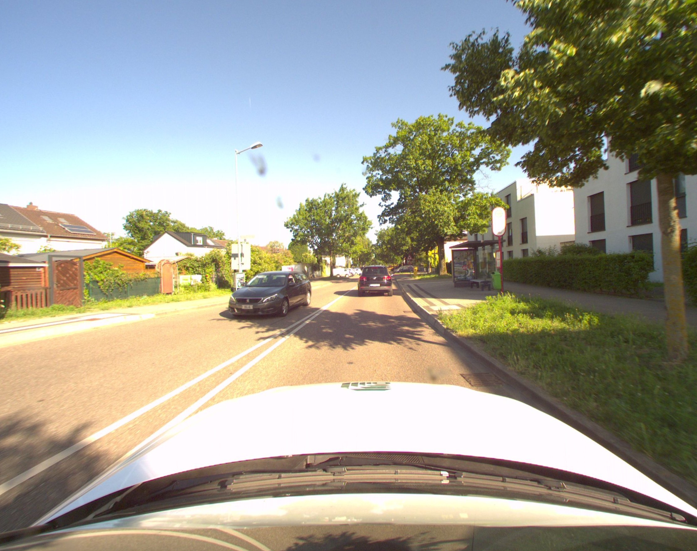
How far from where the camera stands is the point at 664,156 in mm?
2988

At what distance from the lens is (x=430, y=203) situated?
23531mm

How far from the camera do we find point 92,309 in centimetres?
1117

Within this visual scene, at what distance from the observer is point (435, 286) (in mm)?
18719

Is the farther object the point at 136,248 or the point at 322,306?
the point at 136,248

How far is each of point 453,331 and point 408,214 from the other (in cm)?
2450

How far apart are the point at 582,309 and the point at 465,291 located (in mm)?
6883

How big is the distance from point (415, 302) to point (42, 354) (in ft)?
33.6

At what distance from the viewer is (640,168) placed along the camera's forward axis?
3176mm

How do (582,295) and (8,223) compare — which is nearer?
(582,295)

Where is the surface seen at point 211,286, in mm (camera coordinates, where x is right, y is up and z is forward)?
(-8814, -679, 20056)

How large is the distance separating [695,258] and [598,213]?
43.7ft

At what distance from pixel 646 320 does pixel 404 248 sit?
6222 cm

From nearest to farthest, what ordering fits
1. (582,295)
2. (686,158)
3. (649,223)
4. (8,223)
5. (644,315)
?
(686,158), (644,315), (582,295), (649,223), (8,223)

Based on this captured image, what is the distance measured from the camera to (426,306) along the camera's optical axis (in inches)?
409

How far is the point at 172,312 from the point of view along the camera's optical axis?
11.2 meters

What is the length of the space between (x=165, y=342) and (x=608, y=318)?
31.7 feet

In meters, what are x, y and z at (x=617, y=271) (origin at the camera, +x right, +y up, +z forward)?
(9.30, 0.15, 10.01)

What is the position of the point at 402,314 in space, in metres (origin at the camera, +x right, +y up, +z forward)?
(1.85, -1.28, 10.11)

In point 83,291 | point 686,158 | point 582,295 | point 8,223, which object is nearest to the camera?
point 686,158

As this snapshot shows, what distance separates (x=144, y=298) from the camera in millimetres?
15100

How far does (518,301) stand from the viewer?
31.0 ft

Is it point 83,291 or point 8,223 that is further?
point 8,223
